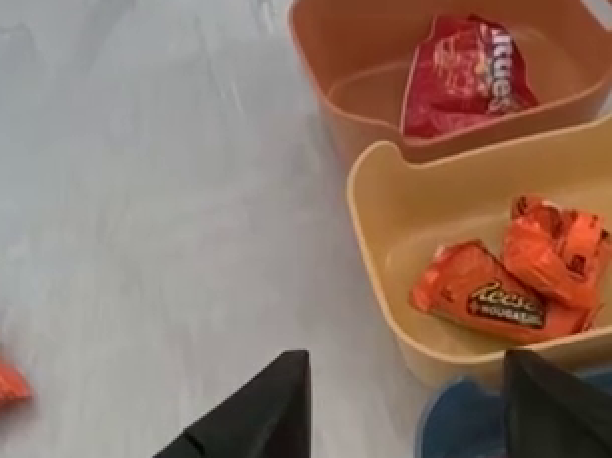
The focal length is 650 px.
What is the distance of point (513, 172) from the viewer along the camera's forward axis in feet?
0.952

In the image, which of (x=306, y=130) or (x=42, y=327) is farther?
(x=306, y=130)

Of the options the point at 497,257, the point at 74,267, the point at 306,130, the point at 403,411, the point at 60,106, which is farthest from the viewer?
the point at 60,106

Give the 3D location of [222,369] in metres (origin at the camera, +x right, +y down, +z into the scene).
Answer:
(-0.036, 0.061, 0.283)

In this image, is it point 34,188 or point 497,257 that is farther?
point 34,188

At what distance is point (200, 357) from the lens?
0.943 feet

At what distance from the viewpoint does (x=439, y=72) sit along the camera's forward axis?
1.100 feet

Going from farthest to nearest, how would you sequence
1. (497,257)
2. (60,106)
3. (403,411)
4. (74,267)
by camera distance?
(60,106) > (74,267) > (497,257) > (403,411)

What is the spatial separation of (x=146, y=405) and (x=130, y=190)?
0.401ft

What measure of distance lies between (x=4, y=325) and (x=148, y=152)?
0.116m

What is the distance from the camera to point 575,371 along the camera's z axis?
0.733ft

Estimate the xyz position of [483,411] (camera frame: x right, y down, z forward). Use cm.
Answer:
(6.2, 6.4, 22.0)

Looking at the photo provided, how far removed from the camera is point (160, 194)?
0.346 metres

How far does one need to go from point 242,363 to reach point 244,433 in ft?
0.700

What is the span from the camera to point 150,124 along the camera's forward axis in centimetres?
37.7

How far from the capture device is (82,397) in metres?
0.285

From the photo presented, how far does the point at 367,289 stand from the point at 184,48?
0.678ft

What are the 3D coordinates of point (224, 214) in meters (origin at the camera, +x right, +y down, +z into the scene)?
(-0.040, -0.007, 0.332)

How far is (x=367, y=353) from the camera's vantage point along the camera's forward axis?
0.277 m

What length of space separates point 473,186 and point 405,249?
42 millimetres

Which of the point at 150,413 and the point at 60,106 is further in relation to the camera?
the point at 60,106

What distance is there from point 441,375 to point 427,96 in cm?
16.7

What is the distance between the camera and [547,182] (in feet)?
0.973
